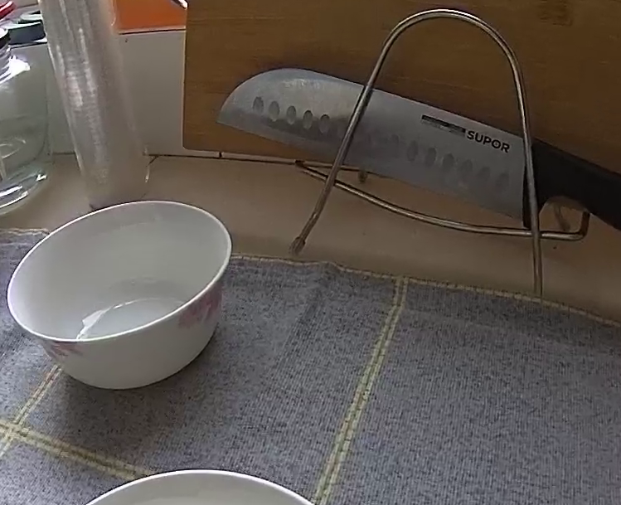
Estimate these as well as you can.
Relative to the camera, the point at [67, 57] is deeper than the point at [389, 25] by 5.8 cm.
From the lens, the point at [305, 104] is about 33.3 cm away.
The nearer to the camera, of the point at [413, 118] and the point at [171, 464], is the point at [171, 464].
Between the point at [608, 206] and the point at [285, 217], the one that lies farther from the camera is the point at [285, 217].
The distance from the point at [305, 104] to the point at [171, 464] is 20.0 cm.
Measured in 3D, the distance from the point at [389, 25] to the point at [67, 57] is 20.5 cm.
